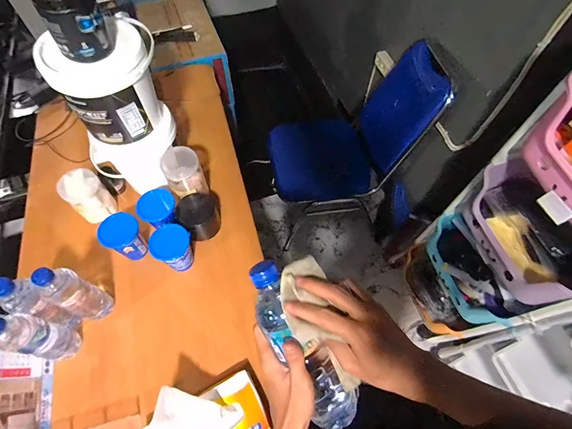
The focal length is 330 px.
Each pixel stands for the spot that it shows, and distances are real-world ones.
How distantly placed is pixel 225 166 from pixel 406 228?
1084 millimetres

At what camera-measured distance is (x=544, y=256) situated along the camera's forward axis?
878 millimetres

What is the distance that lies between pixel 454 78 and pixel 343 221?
86.2 centimetres

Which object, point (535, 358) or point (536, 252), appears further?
point (535, 358)

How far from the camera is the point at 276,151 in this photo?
4.884ft

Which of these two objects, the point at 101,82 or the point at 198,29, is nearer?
the point at 101,82

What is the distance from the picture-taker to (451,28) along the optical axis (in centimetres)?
126.1

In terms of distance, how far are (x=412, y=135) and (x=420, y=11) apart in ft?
1.694

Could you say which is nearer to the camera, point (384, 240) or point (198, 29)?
point (198, 29)

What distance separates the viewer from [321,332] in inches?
13.08

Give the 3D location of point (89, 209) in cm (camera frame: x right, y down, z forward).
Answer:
(-51.2, -1.4, 85.4)

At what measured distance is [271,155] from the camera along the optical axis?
1493 mm

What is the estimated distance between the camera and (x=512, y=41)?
1.093 meters

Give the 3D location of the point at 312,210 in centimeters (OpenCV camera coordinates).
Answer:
(11.6, -1.8, 143.1)

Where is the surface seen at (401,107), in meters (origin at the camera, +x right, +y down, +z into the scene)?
(0.461, -0.430, 1.315)

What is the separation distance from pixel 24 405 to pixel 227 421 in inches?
16.13

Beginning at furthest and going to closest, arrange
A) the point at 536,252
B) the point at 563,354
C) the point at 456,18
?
the point at 456,18 → the point at 563,354 → the point at 536,252

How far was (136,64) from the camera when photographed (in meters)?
0.633

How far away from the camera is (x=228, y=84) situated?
4.669ft

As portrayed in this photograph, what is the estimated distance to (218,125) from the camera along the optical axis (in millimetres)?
1094

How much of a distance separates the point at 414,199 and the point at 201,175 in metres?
1.204

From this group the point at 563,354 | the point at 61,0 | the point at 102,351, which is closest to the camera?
the point at 61,0

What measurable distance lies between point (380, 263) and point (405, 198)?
0.367m
